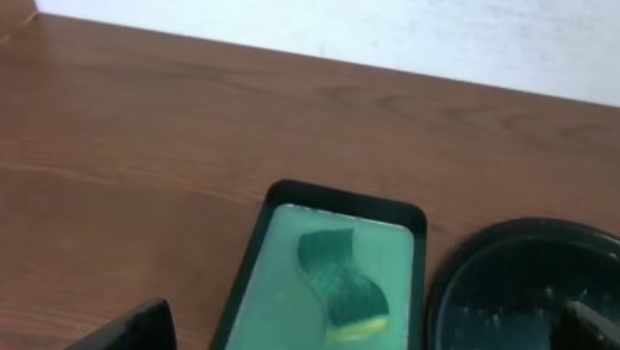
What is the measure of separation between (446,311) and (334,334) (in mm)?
126

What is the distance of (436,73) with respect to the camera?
82.0 cm

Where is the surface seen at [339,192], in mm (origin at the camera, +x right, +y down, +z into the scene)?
(37, 20, 567)

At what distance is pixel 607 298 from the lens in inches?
20.50

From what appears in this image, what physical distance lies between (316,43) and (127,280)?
49.6 cm

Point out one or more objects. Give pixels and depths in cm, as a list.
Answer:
- teal rectangular tray (259,331): 47.6 cm

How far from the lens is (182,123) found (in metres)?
0.695

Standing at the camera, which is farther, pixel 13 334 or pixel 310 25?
pixel 310 25

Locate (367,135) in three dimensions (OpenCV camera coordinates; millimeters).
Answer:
(87, -59, 702)

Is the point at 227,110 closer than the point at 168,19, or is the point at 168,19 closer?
the point at 227,110

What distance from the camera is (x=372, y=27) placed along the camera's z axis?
0.783 m

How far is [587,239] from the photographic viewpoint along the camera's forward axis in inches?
22.49

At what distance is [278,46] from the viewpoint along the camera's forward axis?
0.839 metres

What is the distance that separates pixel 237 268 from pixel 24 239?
9.01 inches

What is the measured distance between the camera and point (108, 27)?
2.827ft

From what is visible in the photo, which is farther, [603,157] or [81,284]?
[603,157]

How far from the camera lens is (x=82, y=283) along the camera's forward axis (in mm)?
510

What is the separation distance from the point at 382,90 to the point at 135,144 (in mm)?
387
